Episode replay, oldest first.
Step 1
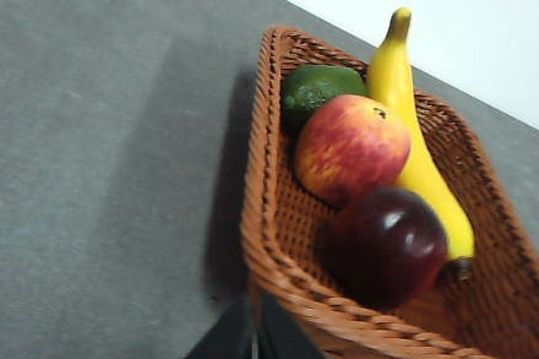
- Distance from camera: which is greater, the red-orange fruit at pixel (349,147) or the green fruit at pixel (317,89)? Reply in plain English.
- Looks like the green fruit.
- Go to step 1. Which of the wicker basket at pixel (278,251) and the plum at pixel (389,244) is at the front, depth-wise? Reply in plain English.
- The wicker basket sits closer.
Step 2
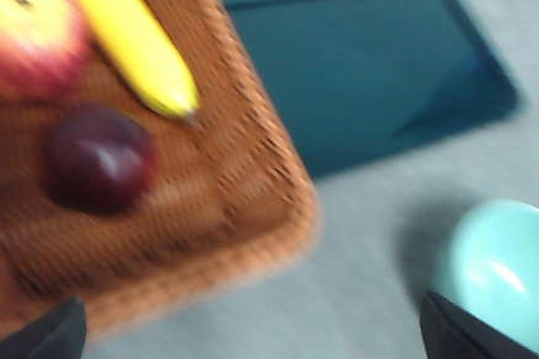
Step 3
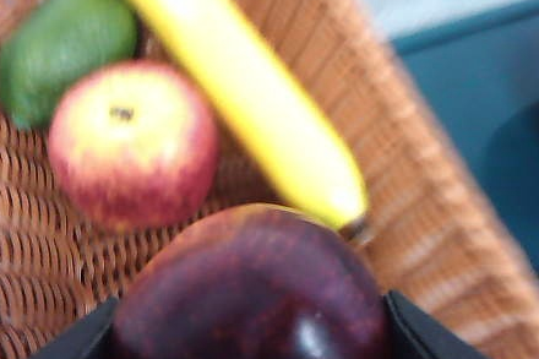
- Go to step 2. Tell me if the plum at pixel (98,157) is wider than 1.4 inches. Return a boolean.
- true
